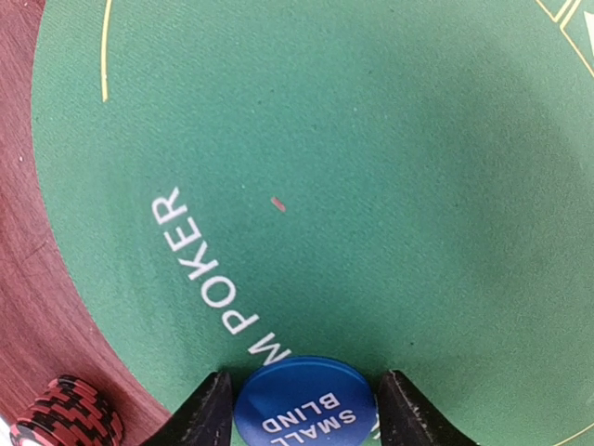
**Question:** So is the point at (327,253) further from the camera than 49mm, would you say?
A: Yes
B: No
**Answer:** A: Yes

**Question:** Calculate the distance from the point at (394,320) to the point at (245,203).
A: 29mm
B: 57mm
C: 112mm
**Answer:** B: 57mm

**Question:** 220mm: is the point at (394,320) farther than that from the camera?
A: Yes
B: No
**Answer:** B: No

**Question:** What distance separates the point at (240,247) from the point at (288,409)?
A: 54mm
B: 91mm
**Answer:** A: 54mm

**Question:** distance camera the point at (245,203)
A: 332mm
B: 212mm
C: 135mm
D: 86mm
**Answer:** D: 86mm

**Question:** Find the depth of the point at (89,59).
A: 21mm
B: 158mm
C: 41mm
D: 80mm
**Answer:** D: 80mm

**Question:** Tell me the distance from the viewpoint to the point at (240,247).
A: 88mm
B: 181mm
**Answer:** A: 88mm

